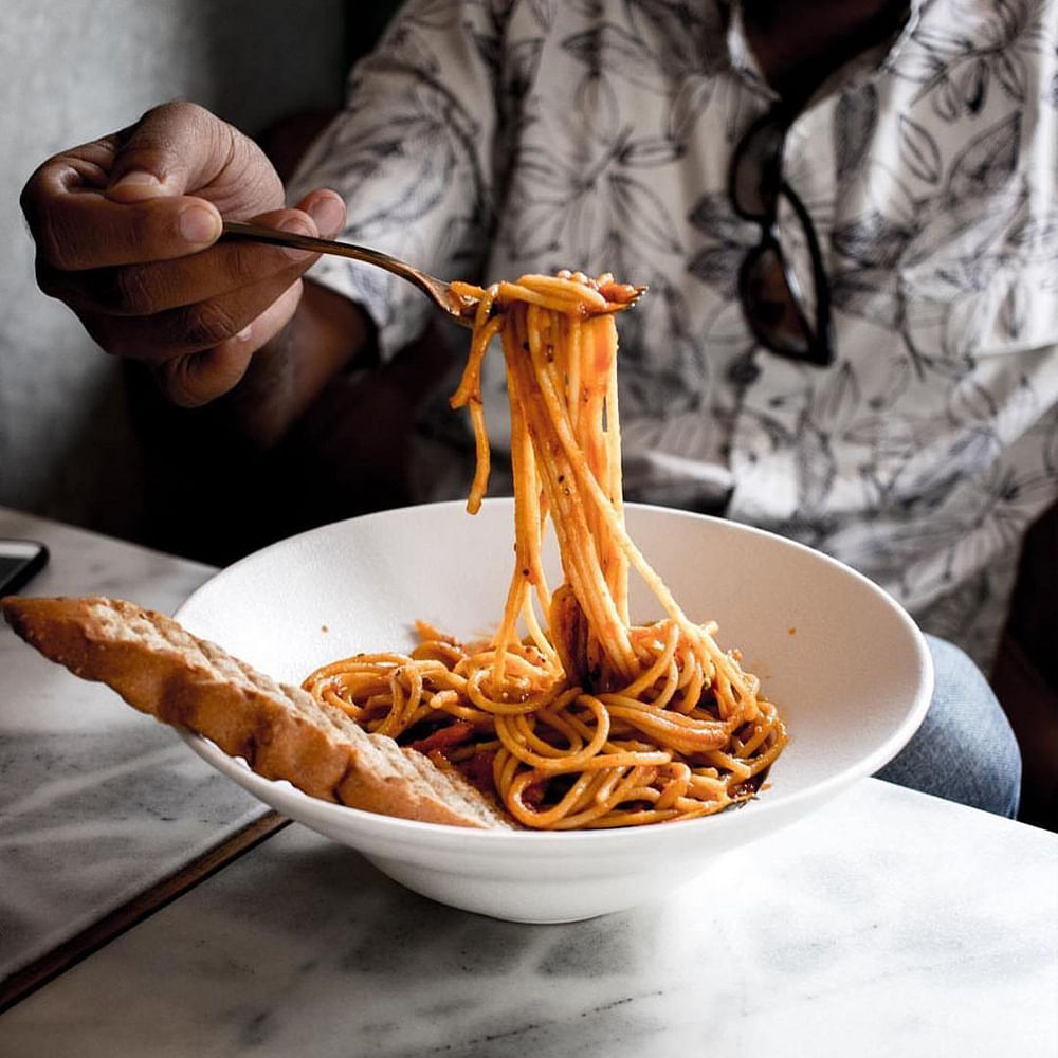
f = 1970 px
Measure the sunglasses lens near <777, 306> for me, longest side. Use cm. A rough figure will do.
6

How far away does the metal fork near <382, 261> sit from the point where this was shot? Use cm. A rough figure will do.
65

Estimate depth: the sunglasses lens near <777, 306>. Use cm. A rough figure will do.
101

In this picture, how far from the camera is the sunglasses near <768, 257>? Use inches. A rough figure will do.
39

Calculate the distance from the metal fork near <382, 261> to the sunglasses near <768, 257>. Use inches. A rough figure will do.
15

